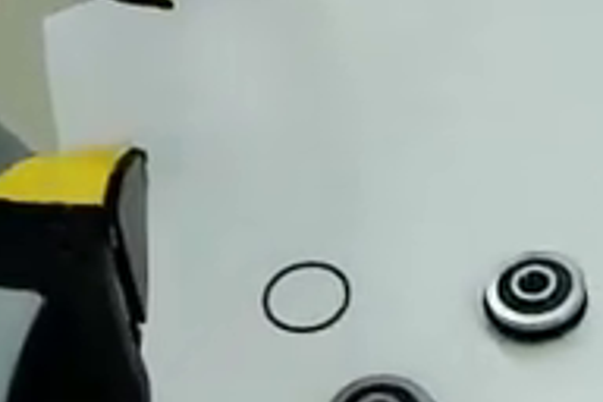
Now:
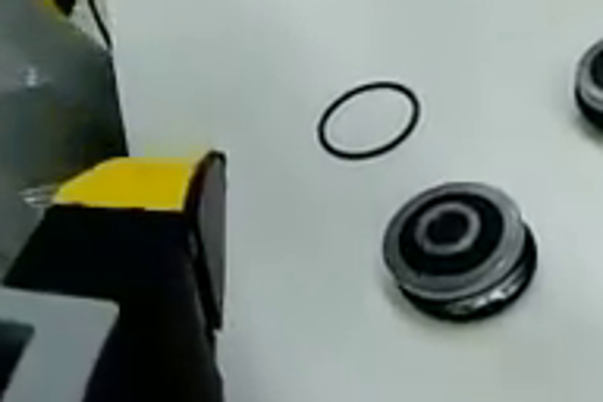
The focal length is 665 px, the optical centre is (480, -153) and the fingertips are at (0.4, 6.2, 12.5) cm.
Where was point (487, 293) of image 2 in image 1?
out of view
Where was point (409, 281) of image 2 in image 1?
out of view
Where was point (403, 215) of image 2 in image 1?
[341, 397]
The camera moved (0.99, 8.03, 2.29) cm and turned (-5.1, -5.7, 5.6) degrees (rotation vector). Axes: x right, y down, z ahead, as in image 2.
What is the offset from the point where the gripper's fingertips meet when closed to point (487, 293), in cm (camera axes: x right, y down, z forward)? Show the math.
In image 1: out of view, so can't triangulate
Depth ≈ 15.1 cm
Right of the camera ≈ 0.2 cm
Down from the camera ≈ 12.1 cm
Offset = (right, down, depth) - fingertips = (0.2, 12.1, 15.1) - (0.4, 6.2, 12.5) = (-0.2, 5.9, 2.6) cm
Between the fingers? no
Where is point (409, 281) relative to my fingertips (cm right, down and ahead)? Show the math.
In image 1: out of view, so can't triangulate
Depth ≈ 15.4 cm
Right of the camera ≈ -1.9 cm
Down from the camera ≈ 11.9 cm
Offset = (right, down, depth) - fingertips = (-1.9, 11.9, 15.4) - (0.4, 6.2, 12.5) = (-2.3, 5.7, 2.9) cm
Between the fingers? no
